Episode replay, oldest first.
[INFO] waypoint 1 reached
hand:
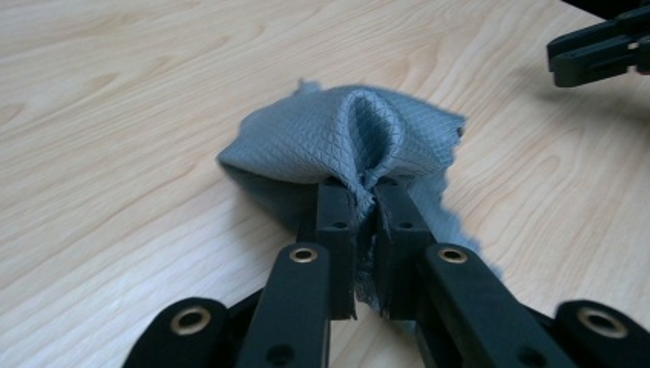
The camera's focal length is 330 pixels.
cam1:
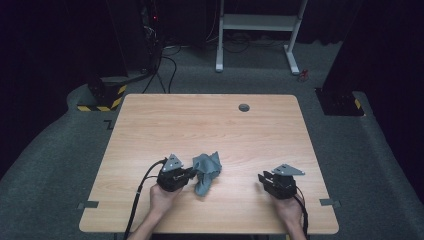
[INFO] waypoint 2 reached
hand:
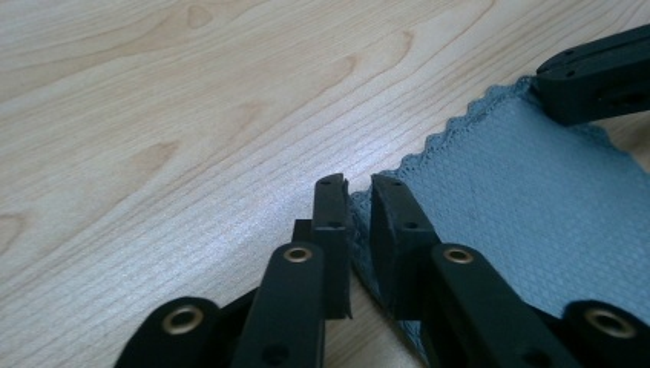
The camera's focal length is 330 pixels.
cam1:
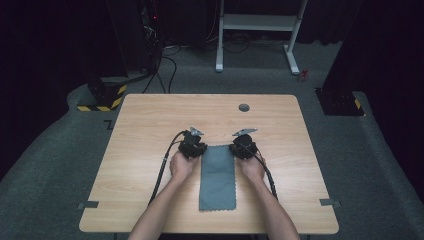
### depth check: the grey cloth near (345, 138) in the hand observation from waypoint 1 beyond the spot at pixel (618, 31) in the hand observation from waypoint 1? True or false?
False.

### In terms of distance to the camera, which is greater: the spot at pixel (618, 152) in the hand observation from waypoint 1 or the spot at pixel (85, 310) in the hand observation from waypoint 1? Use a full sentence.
Out of the spot at pixel (618, 152) in the hand observation from waypoint 1 and the spot at pixel (85, 310) in the hand observation from waypoint 1, the one further from the camera is the spot at pixel (618, 152) in the hand observation from waypoint 1.

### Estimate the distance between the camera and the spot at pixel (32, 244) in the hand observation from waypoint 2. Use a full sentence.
The spot at pixel (32, 244) in the hand observation from waypoint 2 appears at a camera distance of 4.0 in.

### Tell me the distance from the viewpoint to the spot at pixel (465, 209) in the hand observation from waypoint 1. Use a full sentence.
The estimated depth of the spot at pixel (465, 209) in the hand observation from waypoint 1 from the camera is 7.2 in.

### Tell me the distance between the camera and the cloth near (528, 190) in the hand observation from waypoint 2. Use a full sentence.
The distance between the lens and the cloth near (528, 190) in the hand observation from waypoint 2 is 4.2 in.

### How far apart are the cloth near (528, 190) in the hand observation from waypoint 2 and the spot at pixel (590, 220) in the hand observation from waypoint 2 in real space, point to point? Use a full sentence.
The cloth near (528, 190) in the hand observation from waypoint 2 and the spot at pixel (590, 220) in the hand observation from waypoint 2 sit about 0.8 in from each other.

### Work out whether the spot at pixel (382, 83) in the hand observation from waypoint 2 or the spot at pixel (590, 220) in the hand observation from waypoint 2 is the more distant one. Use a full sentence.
Seen from the camera, of the spot at pixel (382, 83) in the hand observation from waypoint 2 and the spot at pixel (590, 220) in the hand observation from waypoint 2 the further one is the spot at pixel (382, 83) in the hand observation from waypoint 2.

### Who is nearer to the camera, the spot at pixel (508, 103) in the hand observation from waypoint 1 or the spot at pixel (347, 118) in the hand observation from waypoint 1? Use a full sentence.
Looking at the spot at pixel (508, 103) in the hand observation from waypoint 1 and the spot at pixel (347, 118) in the hand observation from waypoint 1, the camera sits closer to the spot at pixel (347, 118) in the hand observation from waypoint 1.

